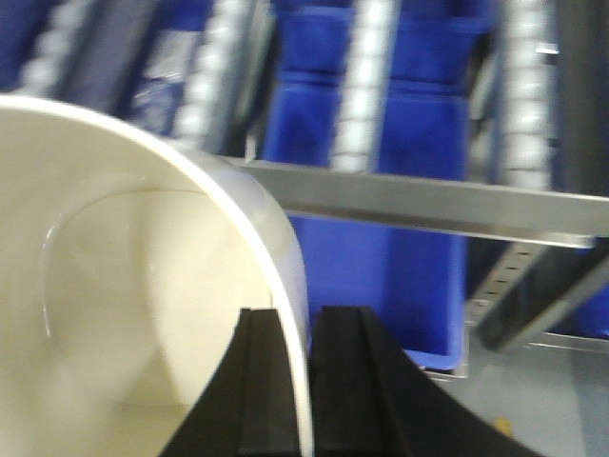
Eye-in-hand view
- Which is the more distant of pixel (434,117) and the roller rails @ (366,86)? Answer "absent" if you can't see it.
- Pixel (434,117).
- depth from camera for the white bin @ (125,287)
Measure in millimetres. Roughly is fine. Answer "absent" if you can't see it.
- 174 millimetres.
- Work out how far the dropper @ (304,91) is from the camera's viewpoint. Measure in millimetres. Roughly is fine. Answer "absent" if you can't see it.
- absent
